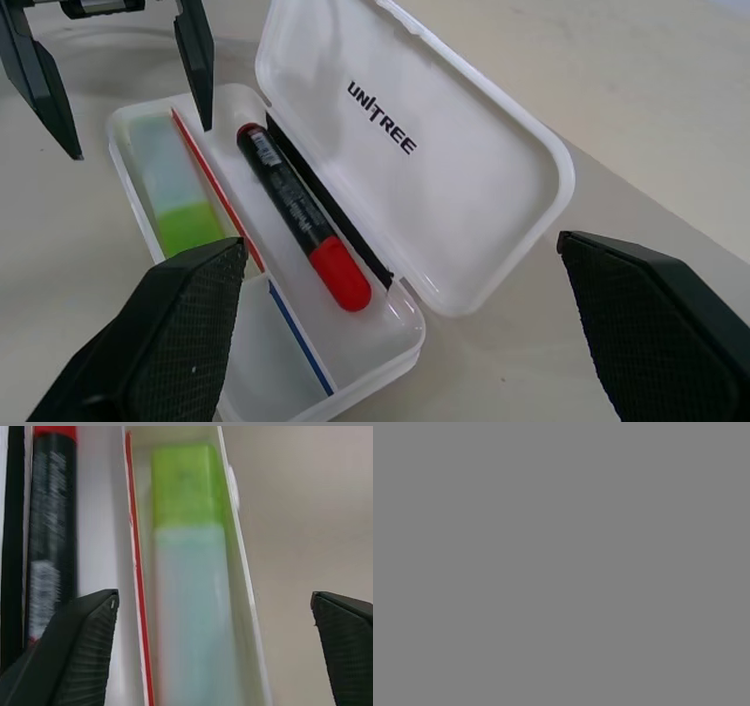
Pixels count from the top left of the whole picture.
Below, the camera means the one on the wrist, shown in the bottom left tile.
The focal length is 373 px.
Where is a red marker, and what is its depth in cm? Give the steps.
Position in the image: (49, 527)
Opposite edges: (29, 510), (76, 510)
Apparent size = 76 − 29 = 47 px
True size ≈ 1.6 cm
Distance from the camera = focal length × true size / apparent size = 373 × 1.6 / 47 = 12.7 cm
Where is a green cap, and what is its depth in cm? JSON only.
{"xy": [189, 488], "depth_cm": 13.2}
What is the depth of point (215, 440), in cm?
15.0
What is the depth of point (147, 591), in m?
0.129
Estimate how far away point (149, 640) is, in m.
0.126
